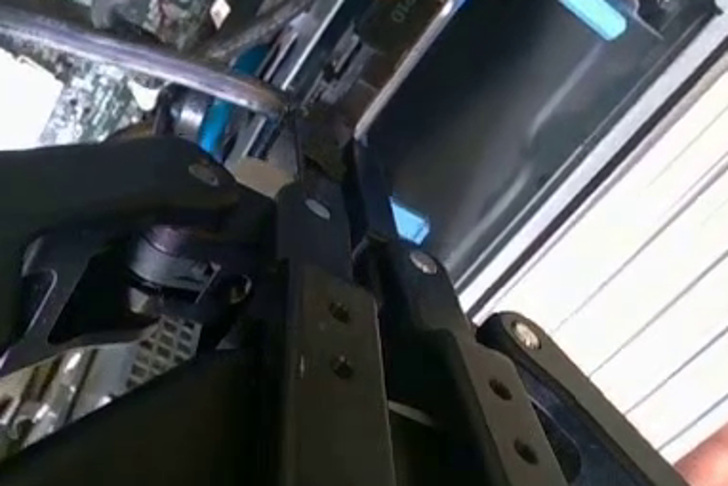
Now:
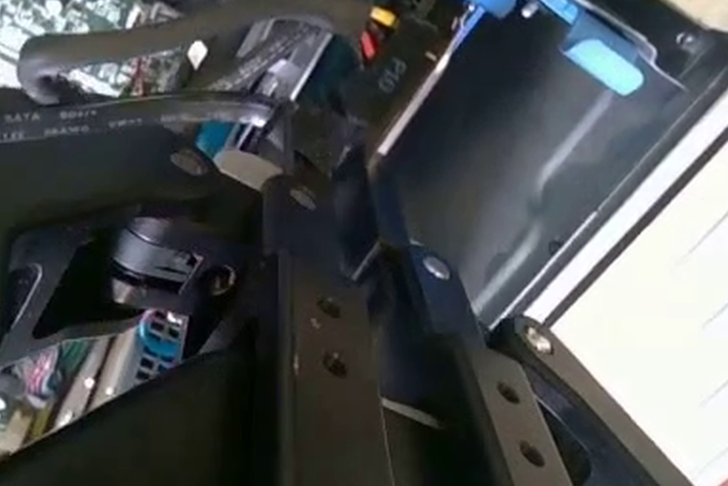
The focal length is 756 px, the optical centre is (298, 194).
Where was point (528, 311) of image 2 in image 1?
[519, 233]
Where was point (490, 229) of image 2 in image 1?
[485, 172]
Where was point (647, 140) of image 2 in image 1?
[628, 83]
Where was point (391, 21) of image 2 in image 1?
out of view
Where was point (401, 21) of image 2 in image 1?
out of view
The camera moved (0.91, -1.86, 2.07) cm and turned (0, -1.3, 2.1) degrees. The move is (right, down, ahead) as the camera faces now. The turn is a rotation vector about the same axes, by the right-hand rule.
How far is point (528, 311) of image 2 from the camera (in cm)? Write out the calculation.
Match in image 1: (519, 233)
Lens distortion: small
Corrected for the turn = (519, 233) rotated by (0, 1.3, -2.1) degrees = (539, 225)
Shift in y = 225 - 311 = -86 px
Pixels from centre = 225 - 194 = 31 px
Depth = (focal length * move down - pixels from centre * move ahead) / shift = (756 * (-1.86) - 31 * 2.07) / (-86) = (-1406.16 - 64.17) / (-86) = -1470.33 / (-86) = 17.1 cm
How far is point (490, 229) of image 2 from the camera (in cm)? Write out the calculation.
Match in image 1: (485, 172)
Lens distortion: small
Corrected for the turn = (485, 172) rotated by (0, 1.3, -2.1) degrees = (502, 165)
Shift in y = 165 - 229 = -64 px
Pixels from centre = 165 - 194 = -29 px
Depth = (focal length * move down - pixels from centre * move ahead) / shift = (756 * (-1.86) - (-29) * 2.07) / (-64) = (-1406.16 - (-60.03)) / (-64) = -1346.13 / (-64) = 21.0 cm
